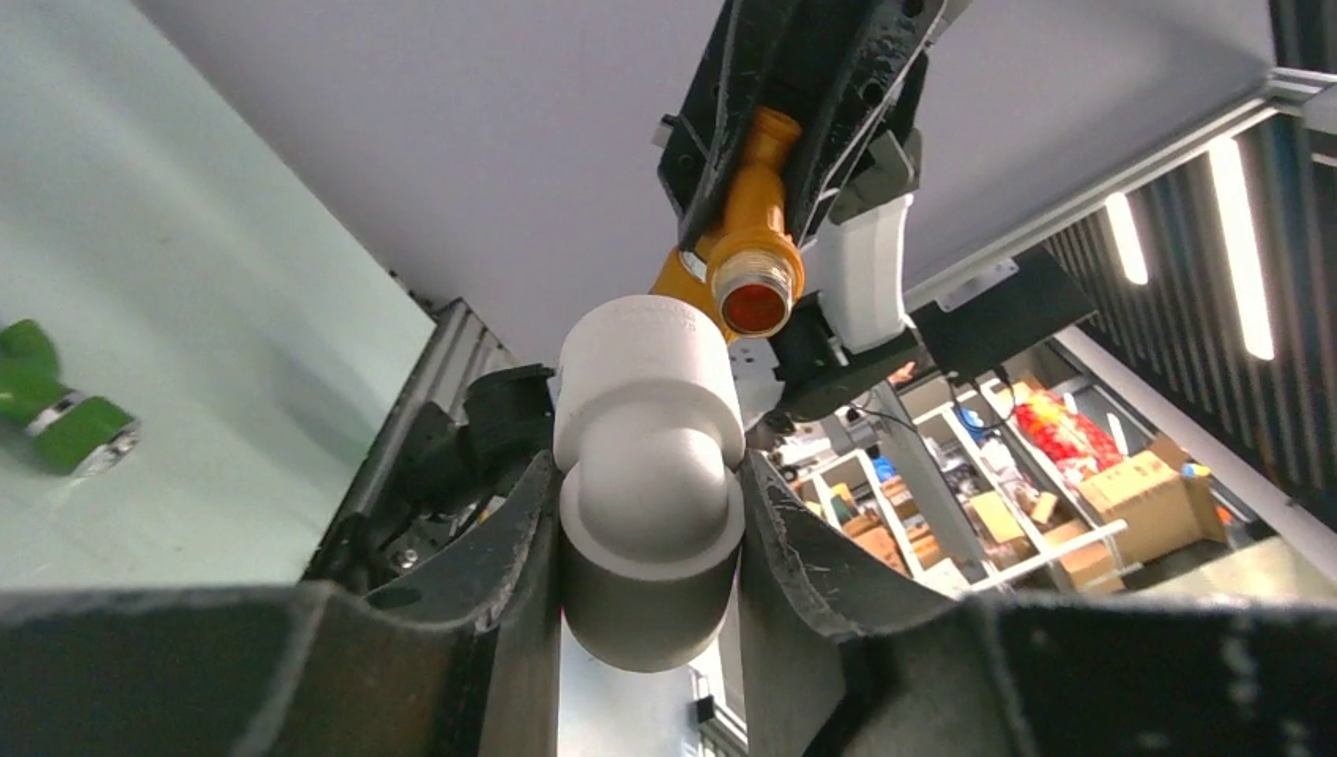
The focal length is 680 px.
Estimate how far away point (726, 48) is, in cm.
23.7
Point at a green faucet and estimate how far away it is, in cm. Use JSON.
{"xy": [81, 429], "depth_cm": 33.6}
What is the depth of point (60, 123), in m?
0.455
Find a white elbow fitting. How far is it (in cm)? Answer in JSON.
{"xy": [647, 432], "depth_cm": 11.6}
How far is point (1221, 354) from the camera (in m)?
3.512
